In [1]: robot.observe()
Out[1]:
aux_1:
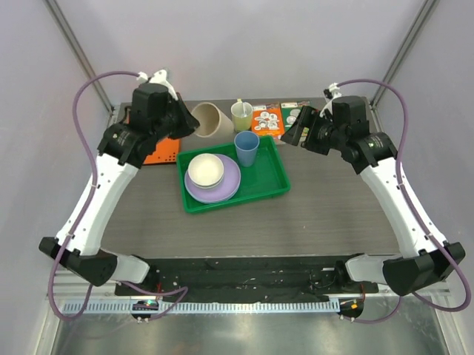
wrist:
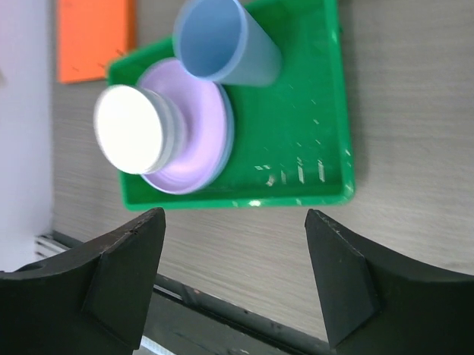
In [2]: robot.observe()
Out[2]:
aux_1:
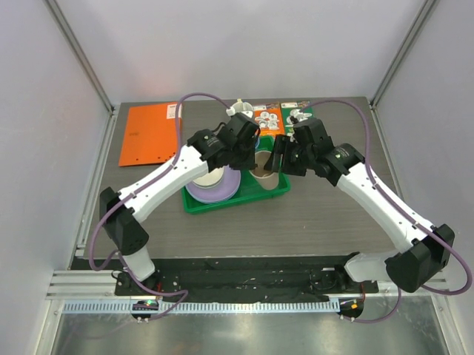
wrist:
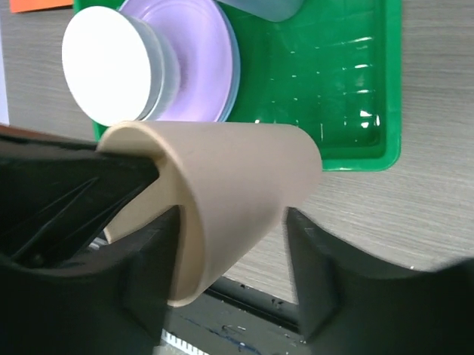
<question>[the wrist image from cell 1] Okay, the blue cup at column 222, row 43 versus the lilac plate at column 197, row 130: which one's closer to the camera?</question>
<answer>For the blue cup at column 222, row 43 versus the lilac plate at column 197, row 130, closer to the camera is the blue cup.</answer>
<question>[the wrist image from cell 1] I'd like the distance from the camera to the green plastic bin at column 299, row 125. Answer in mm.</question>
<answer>The distance between the camera and the green plastic bin at column 299, row 125 comes out to 389mm.</answer>
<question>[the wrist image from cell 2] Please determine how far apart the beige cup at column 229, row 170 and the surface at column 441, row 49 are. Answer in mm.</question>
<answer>Taking depth into account, the beige cup at column 229, row 170 and the surface at column 441, row 49 are 262mm apart.</answer>
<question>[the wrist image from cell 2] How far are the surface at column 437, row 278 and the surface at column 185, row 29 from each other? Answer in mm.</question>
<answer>Taking depth into account, the surface at column 437, row 278 and the surface at column 185, row 29 are 376mm apart.</answer>
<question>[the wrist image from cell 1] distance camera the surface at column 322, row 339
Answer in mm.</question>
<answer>The estimated depth of the surface at column 322, row 339 from the camera is 404mm.</answer>
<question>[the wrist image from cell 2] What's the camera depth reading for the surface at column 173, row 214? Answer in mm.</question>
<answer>The estimated depth of the surface at column 173, row 214 from the camera is 132mm.</answer>
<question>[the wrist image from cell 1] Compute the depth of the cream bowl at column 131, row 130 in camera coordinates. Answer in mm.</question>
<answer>From the look of it, the cream bowl at column 131, row 130 is 391mm from the camera.</answer>
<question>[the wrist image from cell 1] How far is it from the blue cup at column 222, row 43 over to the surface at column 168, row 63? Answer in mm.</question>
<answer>The real-world distance between the blue cup at column 222, row 43 and the surface at column 168, row 63 is approximately 118mm.</answer>
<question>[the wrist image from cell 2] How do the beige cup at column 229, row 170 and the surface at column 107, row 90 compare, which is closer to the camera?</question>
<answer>From the camera's viewpoint, the closer of the beige cup at column 229, row 170 and the surface at column 107, row 90 is the beige cup at column 229, row 170.</answer>
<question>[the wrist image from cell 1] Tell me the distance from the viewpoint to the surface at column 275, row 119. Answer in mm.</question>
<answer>The surface at column 275, row 119 has a depth from the camera of 406mm.</answer>
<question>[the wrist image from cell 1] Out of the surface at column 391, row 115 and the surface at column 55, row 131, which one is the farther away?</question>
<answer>Depth comparison of the surface at column 391, row 115 and the surface at column 55, row 131: the farther is the surface at column 55, row 131.</answer>
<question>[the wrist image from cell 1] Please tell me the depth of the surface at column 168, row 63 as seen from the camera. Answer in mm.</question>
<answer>The surface at column 168, row 63 is at a depth of 440mm.</answer>
